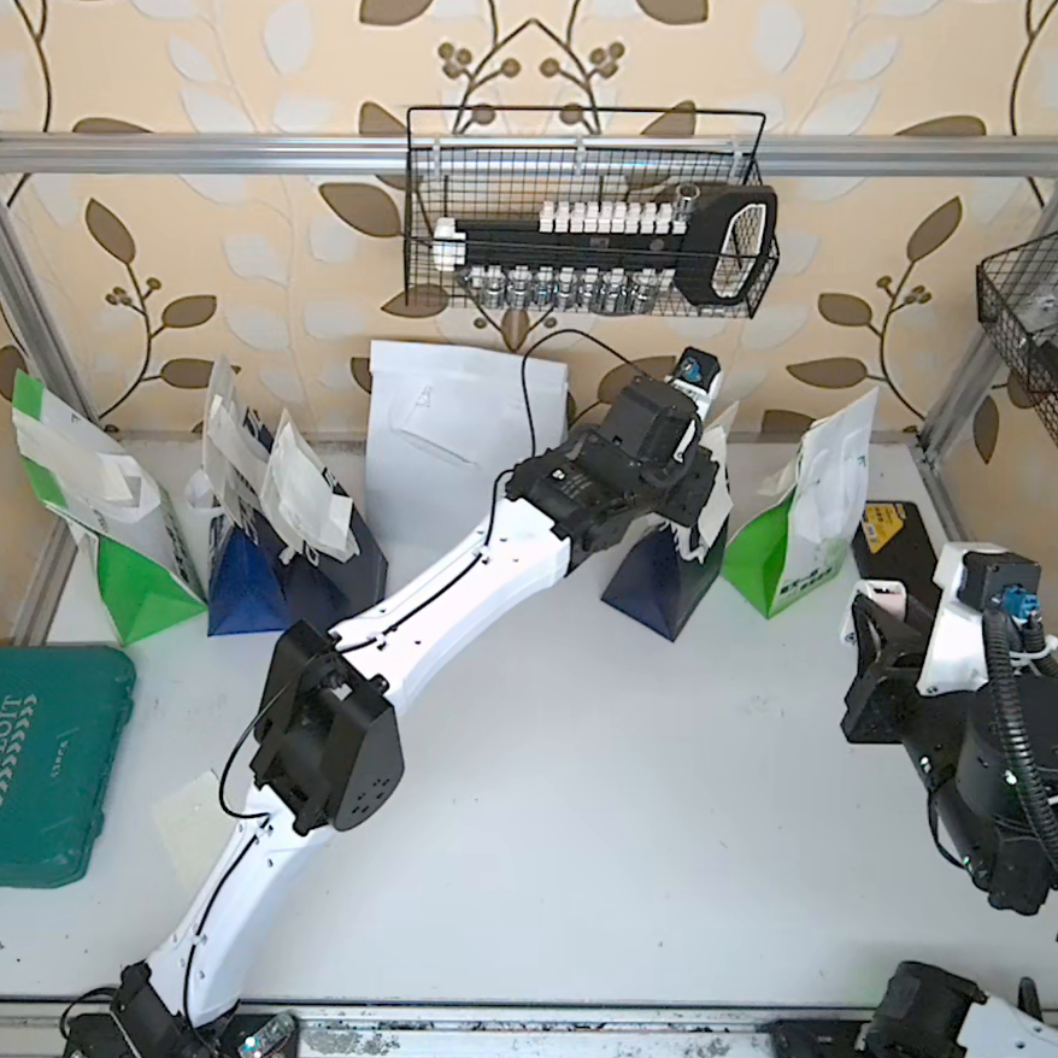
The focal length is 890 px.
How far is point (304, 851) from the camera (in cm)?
60.8
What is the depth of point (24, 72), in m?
0.889
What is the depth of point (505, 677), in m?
0.959
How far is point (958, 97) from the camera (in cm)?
89.8
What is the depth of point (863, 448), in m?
0.947
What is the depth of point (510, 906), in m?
0.856
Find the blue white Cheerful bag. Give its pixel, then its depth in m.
(248, 591), 1.008 m
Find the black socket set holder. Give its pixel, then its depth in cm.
(712, 244), 84.7 cm
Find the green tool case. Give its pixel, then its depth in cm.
(12, 780), 87.2 cm
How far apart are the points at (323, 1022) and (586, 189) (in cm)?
85.7
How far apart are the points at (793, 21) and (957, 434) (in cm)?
63.0
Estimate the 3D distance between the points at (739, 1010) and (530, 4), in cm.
93.8
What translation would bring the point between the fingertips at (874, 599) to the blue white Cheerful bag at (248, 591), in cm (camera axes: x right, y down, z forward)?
-53.0, 2.2, 38.5
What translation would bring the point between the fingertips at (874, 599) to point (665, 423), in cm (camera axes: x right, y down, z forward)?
-13.5, -12.9, 4.8
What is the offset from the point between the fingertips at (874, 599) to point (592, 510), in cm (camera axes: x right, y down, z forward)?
-19.6, -6.3, 1.6
